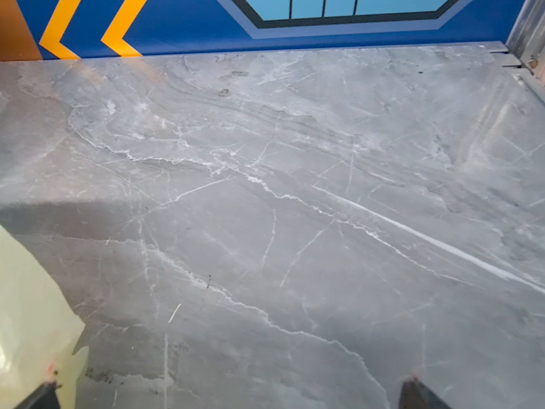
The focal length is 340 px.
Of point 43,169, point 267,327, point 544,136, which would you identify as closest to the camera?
point 267,327

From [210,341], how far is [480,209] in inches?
7.72

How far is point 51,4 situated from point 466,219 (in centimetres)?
47.8

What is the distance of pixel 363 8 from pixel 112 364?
1.376ft

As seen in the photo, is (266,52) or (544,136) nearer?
(544,136)

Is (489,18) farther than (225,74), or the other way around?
(489,18)

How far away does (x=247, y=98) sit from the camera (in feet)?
1.103

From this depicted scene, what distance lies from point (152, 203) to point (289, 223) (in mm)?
101

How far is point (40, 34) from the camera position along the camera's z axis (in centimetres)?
40.6

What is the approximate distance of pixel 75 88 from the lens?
1.140 feet

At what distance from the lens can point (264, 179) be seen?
0.265 m

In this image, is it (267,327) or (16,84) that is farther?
(16,84)

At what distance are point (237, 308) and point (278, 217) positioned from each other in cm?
6.9

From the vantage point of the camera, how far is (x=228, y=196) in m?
0.253

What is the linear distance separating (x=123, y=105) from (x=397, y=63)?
0.284m

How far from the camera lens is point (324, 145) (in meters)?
0.293

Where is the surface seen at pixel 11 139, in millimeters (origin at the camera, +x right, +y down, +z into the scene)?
(-241, -55, 288)

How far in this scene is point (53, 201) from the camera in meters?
0.244

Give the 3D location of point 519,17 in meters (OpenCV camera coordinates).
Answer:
(0.264, -0.189, 0.414)

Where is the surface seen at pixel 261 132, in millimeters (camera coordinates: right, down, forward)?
(-12, -58, 303)

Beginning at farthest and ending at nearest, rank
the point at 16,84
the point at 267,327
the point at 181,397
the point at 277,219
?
the point at 16,84 > the point at 277,219 > the point at 267,327 > the point at 181,397

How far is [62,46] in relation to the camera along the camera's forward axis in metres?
0.417

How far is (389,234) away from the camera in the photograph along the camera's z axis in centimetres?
23.5
